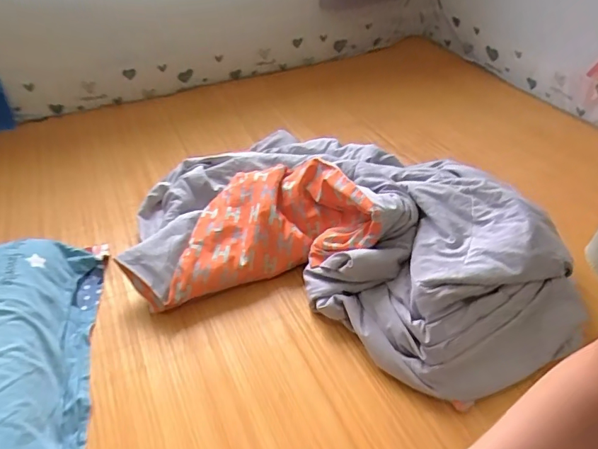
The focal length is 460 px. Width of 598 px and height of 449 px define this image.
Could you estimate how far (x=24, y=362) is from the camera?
0.73 metres

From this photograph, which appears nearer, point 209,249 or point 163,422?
point 163,422

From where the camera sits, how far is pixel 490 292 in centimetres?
76.2

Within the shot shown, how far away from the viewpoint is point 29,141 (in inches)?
52.70

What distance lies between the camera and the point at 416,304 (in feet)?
2.50

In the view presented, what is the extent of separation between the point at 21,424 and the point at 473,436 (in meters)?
0.66

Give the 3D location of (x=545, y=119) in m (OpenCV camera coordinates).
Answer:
(0.764, -0.326, 1.455)

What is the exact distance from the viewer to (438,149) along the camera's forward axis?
147.0 cm

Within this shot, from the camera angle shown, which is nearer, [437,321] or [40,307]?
[437,321]

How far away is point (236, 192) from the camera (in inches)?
40.53

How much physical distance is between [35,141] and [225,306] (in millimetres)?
869

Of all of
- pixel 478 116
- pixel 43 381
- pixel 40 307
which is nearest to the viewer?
pixel 43 381

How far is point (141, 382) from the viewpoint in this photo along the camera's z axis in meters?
0.79

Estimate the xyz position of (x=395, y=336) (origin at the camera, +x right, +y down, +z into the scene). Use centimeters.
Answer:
(15.8, 18.5, 76.7)

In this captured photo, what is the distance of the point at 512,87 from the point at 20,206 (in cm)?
158.9

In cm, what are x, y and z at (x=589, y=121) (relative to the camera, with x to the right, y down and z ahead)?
(85.8, -30.5, 138.9)

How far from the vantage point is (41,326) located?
2.605ft

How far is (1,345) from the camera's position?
2.415ft

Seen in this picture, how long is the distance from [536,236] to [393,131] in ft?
2.47

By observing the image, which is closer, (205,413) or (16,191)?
(205,413)

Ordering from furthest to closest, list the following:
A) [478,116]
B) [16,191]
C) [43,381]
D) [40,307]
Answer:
[478,116]
[16,191]
[40,307]
[43,381]

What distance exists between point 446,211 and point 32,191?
3.633 feet

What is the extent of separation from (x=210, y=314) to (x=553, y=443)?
0.64 meters
